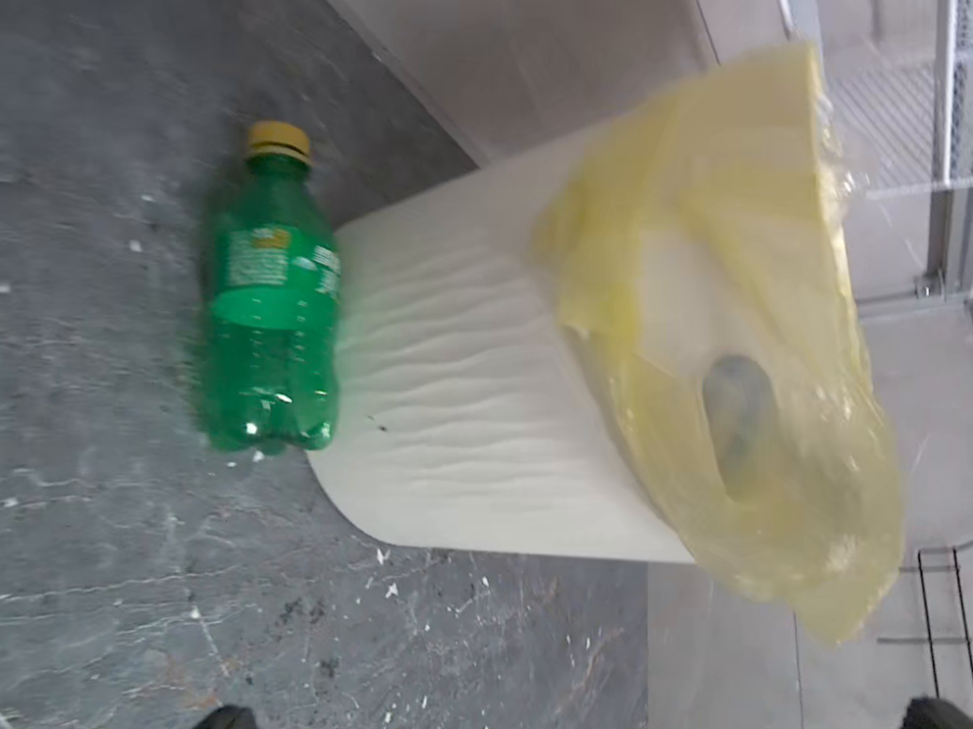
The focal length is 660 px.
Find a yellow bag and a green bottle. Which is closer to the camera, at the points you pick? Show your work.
Yellow bag: pixel (692, 246), depth ≈ 26.4 cm
Green bottle: pixel (273, 242), depth ≈ 32.0 cm
Comparison: 26.4 < 32.0
Closer to the camera: yellow bag
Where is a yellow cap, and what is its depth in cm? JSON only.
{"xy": [273, 136], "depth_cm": 35.0}
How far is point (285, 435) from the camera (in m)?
0.312
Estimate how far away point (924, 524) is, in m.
0.807
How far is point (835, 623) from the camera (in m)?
0.290
